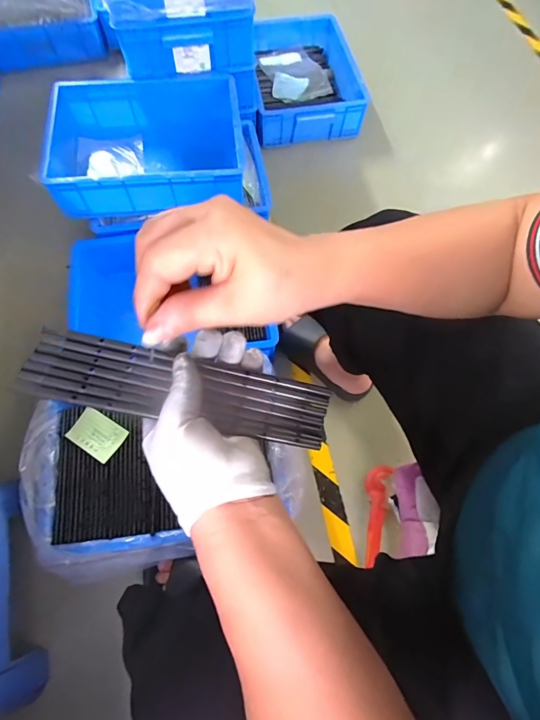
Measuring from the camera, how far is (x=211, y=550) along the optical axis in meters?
0.220

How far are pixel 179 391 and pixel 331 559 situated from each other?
563 mm

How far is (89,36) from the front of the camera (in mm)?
1170

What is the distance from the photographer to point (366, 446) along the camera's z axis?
0.778 meters

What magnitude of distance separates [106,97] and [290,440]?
994mm

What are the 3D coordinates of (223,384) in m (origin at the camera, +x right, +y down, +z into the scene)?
(-0.036, 0.019, 0.292)

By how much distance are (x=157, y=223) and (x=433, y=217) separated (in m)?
0.215

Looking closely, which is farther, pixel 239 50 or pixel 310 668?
pixel 239 50

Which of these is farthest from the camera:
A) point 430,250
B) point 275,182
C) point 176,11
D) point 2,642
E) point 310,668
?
point 275,182

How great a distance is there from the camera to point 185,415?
24.6 cm

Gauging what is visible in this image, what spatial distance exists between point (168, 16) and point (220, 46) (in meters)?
0.122

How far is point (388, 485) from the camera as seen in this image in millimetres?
575

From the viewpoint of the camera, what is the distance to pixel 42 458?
0.624m

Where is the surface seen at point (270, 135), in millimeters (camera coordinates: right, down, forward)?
(2, -633, 1054)

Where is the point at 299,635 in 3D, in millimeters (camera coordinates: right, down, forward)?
(16, 152, 207)

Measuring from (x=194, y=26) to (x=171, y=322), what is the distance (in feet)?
3.022

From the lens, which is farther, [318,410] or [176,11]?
[176,11]

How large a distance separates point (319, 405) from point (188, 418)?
0.362 ft

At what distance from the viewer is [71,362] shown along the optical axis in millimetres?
272

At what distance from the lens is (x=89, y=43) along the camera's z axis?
46.54 inches

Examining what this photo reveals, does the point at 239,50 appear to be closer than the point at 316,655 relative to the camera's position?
No

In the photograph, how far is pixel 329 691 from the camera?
197 mm

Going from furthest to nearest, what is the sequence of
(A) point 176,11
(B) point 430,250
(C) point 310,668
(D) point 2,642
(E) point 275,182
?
1. (E) point 275,182
2. (A) point 176,11
3. (D) point 2,642
4. (B) point 430,250
5. (C) point 310,668
